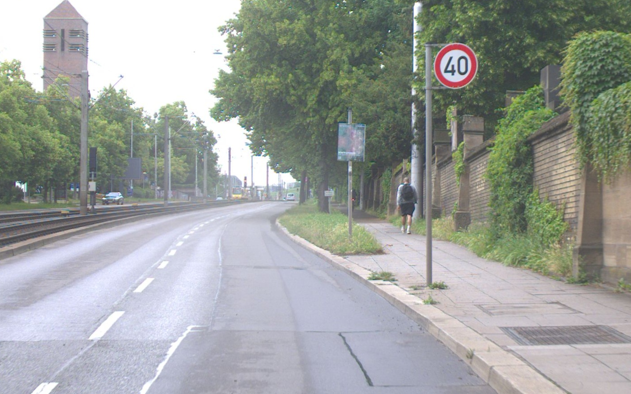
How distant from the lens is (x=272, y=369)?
11.8 meters

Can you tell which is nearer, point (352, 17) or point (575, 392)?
point (575, 392)

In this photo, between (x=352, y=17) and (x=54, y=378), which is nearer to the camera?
(x=54, y=378)

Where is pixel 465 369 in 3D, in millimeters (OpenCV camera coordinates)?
(1150, 1310, 11838)

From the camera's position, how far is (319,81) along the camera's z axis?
257ft

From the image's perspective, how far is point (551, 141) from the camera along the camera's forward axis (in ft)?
86.9

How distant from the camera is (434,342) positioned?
550 inches

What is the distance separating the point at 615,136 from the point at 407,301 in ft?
11.5

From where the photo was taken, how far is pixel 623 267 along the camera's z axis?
1981cm

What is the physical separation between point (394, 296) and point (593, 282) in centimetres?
261

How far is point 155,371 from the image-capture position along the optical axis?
11765 mm

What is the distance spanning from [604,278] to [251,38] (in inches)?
2366

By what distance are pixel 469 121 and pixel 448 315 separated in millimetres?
30566

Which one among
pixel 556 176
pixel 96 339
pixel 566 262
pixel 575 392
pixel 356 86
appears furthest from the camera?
pixel 356 86

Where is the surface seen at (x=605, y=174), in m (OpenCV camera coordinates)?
(3.82, -0.30, 20.38)

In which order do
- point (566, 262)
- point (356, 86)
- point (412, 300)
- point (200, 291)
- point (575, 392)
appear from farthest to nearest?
point (356, 86) → point (566, 262) → point (200, 291) → point (412, 300) → point (575, 392)

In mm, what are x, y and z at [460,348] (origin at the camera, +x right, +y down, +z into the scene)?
(1250, 1298, 13323)

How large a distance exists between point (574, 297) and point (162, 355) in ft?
20.9

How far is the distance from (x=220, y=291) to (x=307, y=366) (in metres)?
7.88

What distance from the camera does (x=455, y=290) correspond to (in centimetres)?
1917

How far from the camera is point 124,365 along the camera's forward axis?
1197 cm

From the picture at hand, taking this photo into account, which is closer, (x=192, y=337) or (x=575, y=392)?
(x=575, y=392)

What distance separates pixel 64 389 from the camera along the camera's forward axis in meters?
10.7
